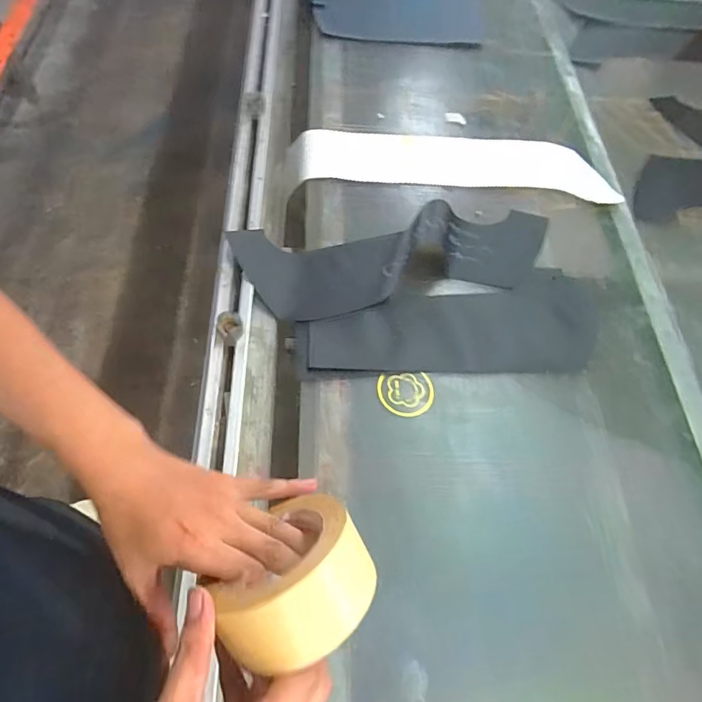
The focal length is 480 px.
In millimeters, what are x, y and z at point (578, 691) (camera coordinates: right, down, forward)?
(253, 379, 550)

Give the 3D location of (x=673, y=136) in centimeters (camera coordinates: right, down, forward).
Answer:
(62.0, -41.3, 94.6)

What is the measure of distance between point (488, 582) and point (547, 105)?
86.8 centimetres

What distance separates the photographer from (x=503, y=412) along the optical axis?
27.25 inches

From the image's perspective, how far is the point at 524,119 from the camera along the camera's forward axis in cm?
94.1

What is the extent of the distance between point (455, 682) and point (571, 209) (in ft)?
2.464

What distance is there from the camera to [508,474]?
2.140 ft

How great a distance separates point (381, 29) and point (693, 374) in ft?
3.091

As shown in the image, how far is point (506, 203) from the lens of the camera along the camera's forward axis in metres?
0.872

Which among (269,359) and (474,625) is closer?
(474,625)

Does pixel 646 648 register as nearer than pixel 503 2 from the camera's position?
Yes

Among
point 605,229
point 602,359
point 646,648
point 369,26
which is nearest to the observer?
point 646,648

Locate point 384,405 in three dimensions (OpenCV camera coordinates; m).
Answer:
(0.047, 0.077, 0.689)

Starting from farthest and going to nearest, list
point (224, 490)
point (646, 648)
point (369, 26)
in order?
point (369, 26), point (646, 648), point (224, 490)

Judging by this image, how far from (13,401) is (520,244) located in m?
0.752

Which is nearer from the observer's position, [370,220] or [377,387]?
[377,387]

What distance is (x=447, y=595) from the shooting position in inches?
23.53

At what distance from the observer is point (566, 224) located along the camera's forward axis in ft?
2.791

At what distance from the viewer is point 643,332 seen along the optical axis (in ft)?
2.502

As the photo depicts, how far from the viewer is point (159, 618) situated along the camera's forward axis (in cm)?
32.2

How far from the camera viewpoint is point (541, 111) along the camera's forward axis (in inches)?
37.12

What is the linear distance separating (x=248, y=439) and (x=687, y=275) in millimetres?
777

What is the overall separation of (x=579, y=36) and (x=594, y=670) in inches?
47.80
